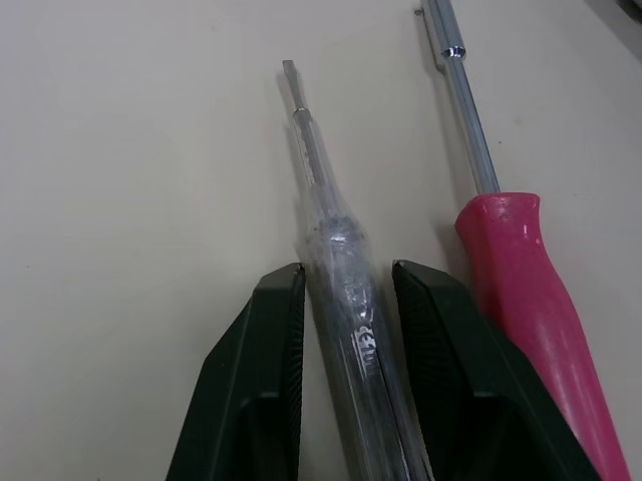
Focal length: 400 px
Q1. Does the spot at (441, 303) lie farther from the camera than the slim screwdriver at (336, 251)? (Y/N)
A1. N.

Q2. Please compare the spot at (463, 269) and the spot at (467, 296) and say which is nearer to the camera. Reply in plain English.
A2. Should be the spot at (467, 296).

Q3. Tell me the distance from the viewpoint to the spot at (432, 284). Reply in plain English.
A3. Looks like 3.0 inches.

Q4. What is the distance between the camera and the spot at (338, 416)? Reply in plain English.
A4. 3.8 inches, roughly.

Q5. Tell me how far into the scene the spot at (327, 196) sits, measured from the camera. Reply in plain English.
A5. The spot at (327, 196) sits about 4.4 inches away.

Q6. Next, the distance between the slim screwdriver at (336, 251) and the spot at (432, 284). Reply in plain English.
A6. Roughly 1.1 inches.

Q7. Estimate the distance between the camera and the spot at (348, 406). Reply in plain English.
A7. Roughly 3.6 inches from the viewpoint.

